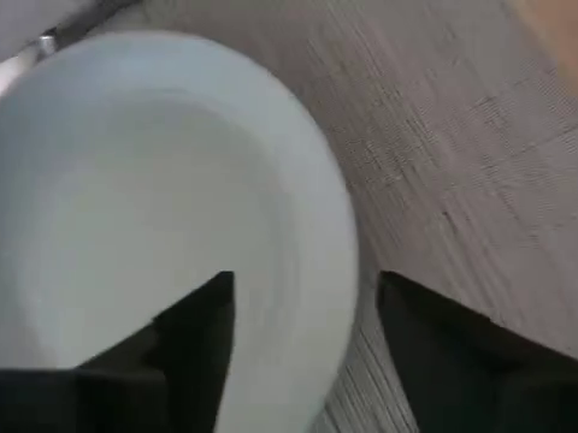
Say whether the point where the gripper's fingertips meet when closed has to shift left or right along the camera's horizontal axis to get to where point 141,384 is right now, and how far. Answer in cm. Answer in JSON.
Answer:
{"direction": "left", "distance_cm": 2.3}

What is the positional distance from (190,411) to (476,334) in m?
0.052

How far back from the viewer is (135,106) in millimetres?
181

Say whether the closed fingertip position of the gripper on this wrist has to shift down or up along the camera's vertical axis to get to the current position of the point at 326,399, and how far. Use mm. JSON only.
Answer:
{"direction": "down", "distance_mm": 51}

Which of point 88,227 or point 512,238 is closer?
point 512,238

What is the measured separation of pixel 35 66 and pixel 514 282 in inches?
9.05

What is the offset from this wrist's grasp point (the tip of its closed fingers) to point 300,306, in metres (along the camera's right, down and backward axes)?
(-0.001, 0.015, -0.042)

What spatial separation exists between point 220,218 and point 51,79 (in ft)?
0.379

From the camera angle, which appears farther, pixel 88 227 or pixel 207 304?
pixel 88 227

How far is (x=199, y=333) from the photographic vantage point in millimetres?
70

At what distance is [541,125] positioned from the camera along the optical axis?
0.149 m

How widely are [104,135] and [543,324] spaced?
0.655 feet

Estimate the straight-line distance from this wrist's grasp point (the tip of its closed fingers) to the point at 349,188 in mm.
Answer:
62

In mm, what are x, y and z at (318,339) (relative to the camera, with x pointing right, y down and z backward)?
(11, 46, -145)

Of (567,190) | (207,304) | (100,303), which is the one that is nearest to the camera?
(207,304)

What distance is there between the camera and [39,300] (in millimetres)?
180

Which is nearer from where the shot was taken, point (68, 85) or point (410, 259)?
point (410, 259)

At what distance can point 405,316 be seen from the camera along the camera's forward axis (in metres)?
0.089

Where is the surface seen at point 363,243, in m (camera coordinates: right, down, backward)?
(0.029, 0.011, -0.156)

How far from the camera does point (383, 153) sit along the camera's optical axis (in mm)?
158

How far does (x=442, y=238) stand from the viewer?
151mm

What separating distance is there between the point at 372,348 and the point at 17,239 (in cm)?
17.5

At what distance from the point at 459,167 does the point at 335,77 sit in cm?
6.2

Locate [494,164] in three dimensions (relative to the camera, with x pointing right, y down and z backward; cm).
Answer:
(7.7, -2.0, -15.0)

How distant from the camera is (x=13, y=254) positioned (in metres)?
0.186

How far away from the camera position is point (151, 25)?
0.603ft

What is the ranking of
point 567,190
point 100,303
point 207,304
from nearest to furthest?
point 207,304
point 567,190
point 100,303
